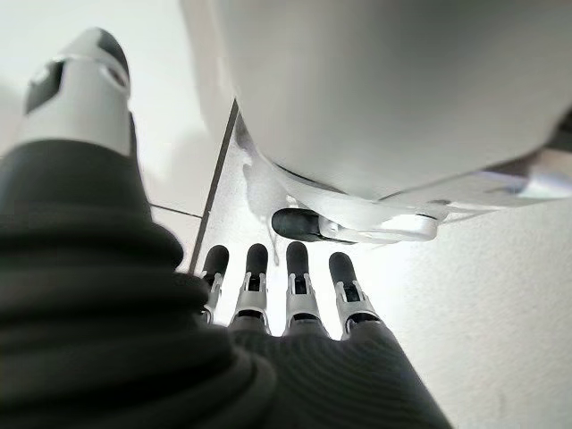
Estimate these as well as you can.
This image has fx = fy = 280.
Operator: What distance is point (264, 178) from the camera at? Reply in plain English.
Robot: 622 millimeters.
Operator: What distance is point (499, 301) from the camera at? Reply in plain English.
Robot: 571 millimeters.
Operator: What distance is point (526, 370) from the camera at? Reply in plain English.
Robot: 549 millimeters.
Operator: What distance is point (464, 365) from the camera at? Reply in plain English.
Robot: 551 millimeters.
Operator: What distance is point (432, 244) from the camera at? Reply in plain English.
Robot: 590 millimeters.
